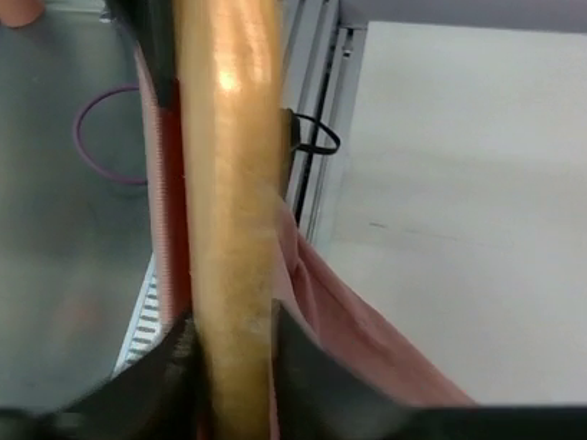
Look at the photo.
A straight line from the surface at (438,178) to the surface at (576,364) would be 0.210 metres long.
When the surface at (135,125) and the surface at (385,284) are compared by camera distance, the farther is the surface at (135,125).
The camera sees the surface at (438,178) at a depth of 0.583 metres.
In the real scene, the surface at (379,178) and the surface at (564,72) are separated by 0.245 metres, point to point.
